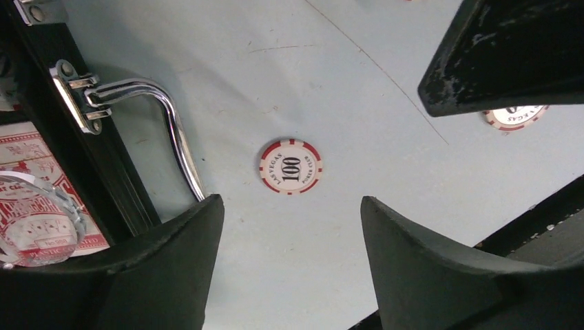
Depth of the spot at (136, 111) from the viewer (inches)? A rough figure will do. It's roughly 7 inches from the lens.
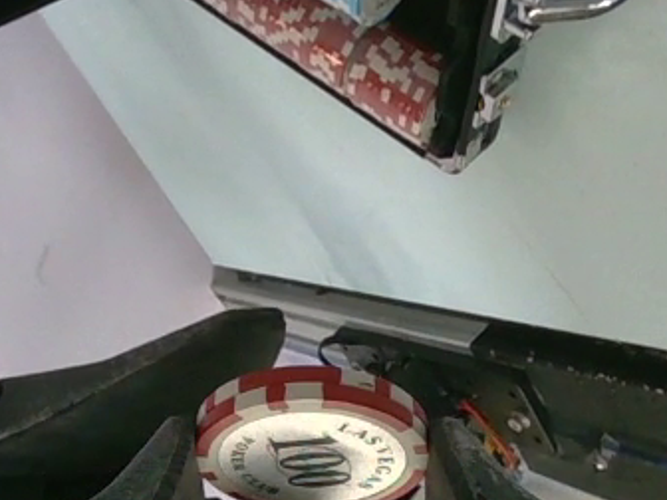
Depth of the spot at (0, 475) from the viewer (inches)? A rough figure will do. It's roughly 8 inches from the lens.
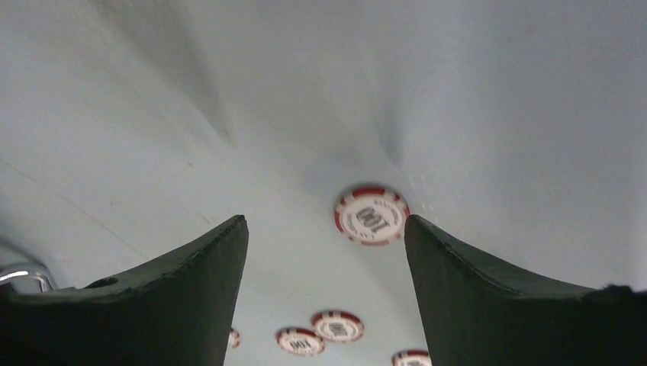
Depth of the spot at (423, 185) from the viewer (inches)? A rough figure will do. It's roughly 6 inches from the lens.
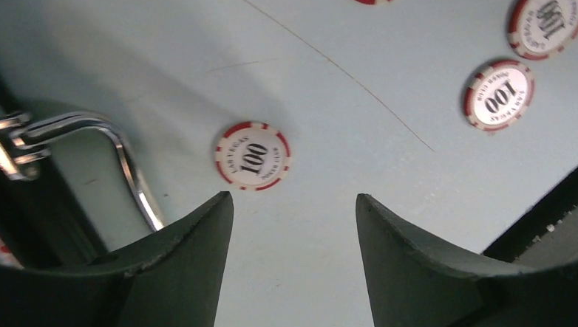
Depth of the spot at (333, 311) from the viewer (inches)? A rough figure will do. It's roughly 9 inches from the lens.
